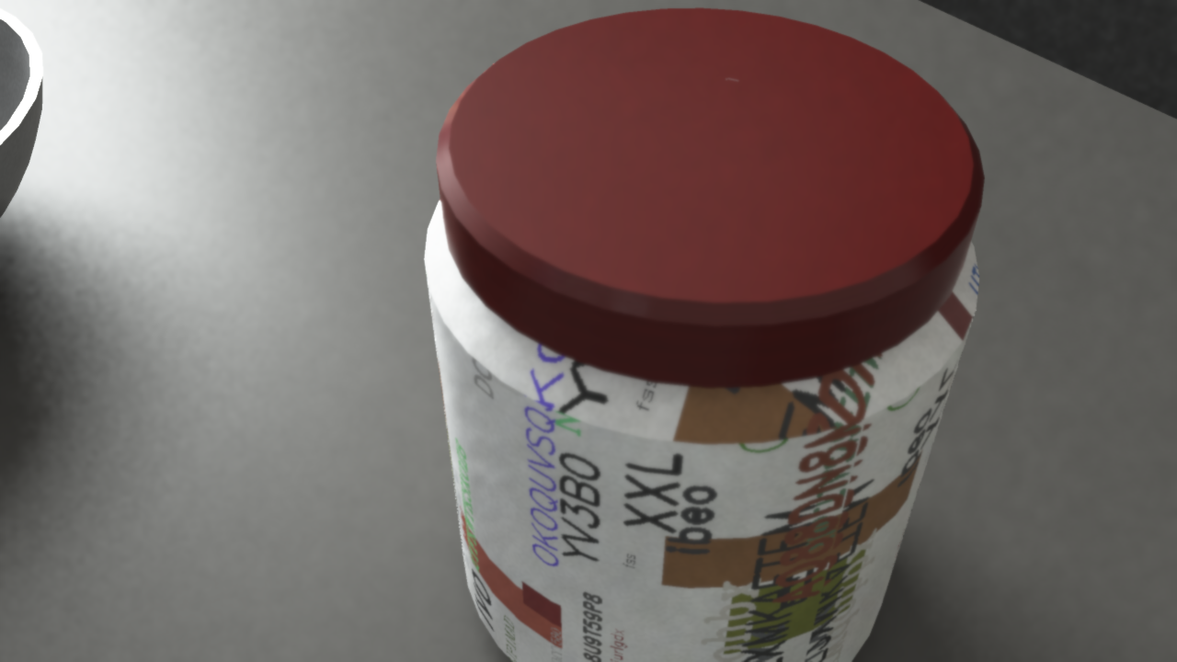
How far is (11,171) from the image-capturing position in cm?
27.5

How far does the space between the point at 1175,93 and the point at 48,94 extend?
1.417 ft

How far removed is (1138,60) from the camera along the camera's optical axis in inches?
18.53

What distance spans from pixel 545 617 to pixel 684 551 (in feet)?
0.121

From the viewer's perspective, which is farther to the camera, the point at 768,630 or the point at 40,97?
the point at 40,97

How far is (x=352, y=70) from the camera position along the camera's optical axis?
377 millimetres

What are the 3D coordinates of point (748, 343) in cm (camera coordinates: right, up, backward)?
(2.0, -0.2, -13.9)

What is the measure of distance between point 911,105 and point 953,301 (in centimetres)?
3.1

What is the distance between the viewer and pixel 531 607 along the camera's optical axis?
0.190m

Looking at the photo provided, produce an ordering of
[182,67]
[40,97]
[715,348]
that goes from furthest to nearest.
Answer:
[182,67]
[40,97]
[715,348]

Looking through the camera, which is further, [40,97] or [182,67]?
[182,67]

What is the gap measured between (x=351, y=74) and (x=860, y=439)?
27.1 cm

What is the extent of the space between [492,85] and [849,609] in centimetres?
10.5

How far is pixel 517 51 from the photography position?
0.592 ft

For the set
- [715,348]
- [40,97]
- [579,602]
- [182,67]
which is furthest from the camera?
[182,67]

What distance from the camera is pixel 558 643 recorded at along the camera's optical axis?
0.628ft

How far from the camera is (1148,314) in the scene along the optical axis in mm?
289

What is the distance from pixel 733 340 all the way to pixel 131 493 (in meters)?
0.164

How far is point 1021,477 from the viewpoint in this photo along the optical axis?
25.0cm

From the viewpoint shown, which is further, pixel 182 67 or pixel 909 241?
pixel 182 67

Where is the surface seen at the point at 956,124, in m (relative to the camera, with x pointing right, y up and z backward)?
(0.054, 0.030, -0.165)

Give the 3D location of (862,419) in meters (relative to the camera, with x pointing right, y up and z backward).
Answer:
(0.036, -0.012, -0.149)

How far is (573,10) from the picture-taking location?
40.8 cm
